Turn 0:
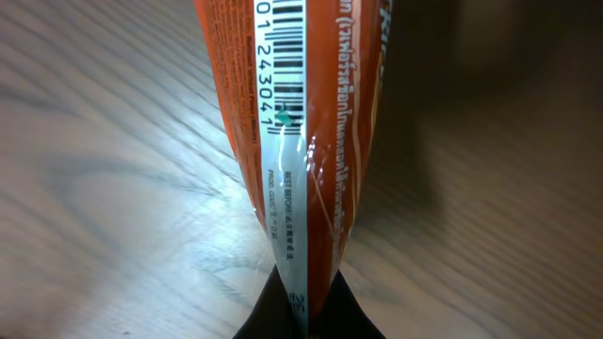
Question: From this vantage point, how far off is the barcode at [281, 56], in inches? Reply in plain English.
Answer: Roughly 2.2 inches from the viewpoint.

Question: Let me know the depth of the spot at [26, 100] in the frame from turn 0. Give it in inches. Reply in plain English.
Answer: 6.0 inches or so.

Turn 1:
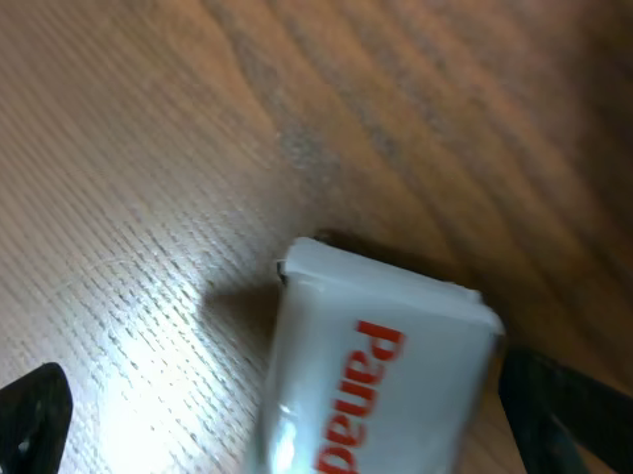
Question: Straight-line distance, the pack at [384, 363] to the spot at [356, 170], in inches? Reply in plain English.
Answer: Somewhere around 2.2 inches.

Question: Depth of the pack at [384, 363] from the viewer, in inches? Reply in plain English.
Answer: The depth is 3.7 inches.

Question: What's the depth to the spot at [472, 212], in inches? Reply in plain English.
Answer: About 4.8 inches from the camera.

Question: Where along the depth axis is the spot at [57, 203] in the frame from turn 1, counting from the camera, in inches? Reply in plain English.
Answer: Estimated at 5.2 inches.

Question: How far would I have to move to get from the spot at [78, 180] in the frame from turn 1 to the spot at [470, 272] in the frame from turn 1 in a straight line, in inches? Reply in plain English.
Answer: Estimated: 4.8 inches.

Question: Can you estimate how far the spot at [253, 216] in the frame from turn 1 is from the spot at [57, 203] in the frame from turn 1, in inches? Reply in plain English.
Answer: I'd say 2.6 inches.

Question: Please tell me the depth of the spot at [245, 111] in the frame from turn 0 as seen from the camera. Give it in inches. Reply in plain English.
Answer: I'd say 2.5 inches.

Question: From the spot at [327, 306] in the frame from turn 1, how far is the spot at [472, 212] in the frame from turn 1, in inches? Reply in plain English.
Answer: Looks like 2.1 inches.

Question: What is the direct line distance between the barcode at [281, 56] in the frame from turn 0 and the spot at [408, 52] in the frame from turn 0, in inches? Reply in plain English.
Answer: Just about 3.5 inches.

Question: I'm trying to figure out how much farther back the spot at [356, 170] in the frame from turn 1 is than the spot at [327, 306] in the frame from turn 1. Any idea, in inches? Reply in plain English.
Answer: Roughly 1.2 inches farther from the camera.

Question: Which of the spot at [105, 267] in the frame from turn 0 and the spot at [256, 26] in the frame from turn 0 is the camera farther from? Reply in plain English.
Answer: Probably the spot at [105, 267] in the frame from turn 0.

